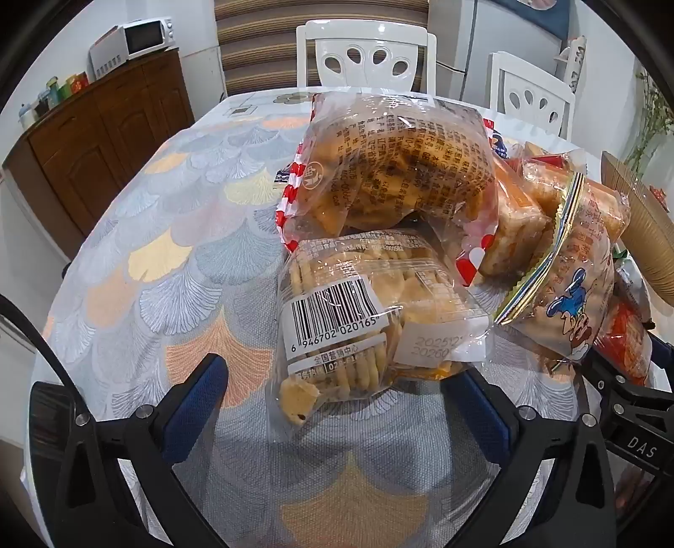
closer one? the spot at column 367, row 112 / the spot at column 200, row 94
Format: JSON
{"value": "spot at column 367, row 112"}
How much distance separates the camera from the spot at column 479, row 132 (cm)? Round it. Format: JSON
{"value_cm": 9}
If I'm looking through this camera, how far away is the spot at column 286, row 296 (cm)? Round it. Format: JSON
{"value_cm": 9}
Based on this photo, what's the distance between the spot at column 200, row 94 and the spot at column 397, row 363 (cm)? Round it. Format: JSON
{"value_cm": 192}
Estimate the distance between the camera and the spot at column 455, row 454. Give it in cm. Round it. Format: JSON
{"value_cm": 8}
Is the camera more than 7 centimeters away from the spot at column 375, row 271? Format: JSON
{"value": true}
